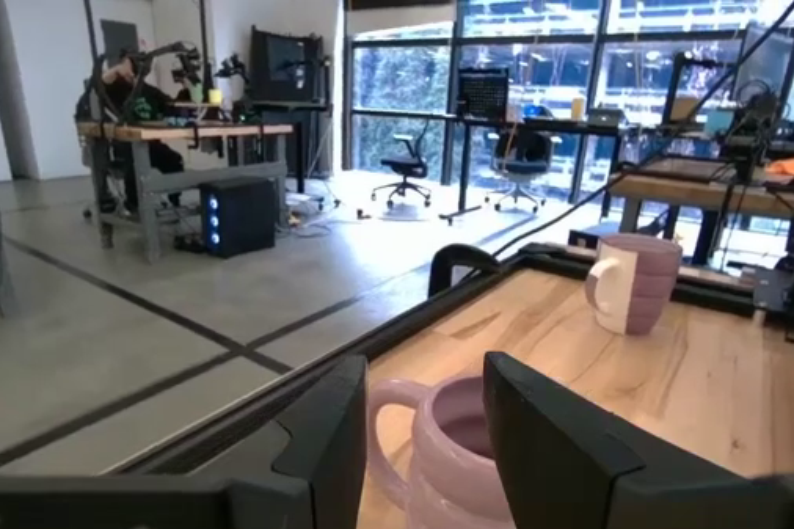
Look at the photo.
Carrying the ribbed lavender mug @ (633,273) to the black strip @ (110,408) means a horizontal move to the left in the frame.
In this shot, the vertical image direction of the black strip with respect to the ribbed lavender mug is down.
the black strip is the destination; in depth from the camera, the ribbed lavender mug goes farther
